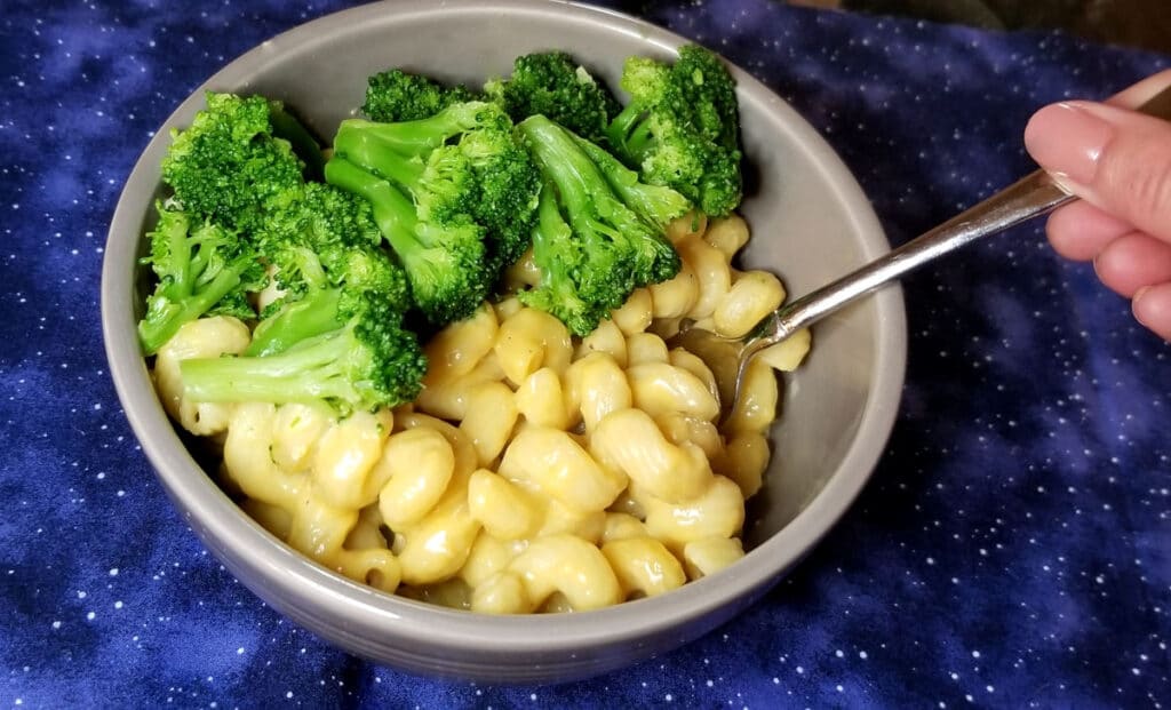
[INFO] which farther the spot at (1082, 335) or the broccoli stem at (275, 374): spot at (1082, 335)
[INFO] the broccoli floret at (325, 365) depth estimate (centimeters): 32.5
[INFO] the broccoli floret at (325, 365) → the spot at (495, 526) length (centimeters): 4.6
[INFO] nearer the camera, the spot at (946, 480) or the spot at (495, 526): spot at (495, 526)
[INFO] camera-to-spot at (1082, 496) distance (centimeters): 40.4
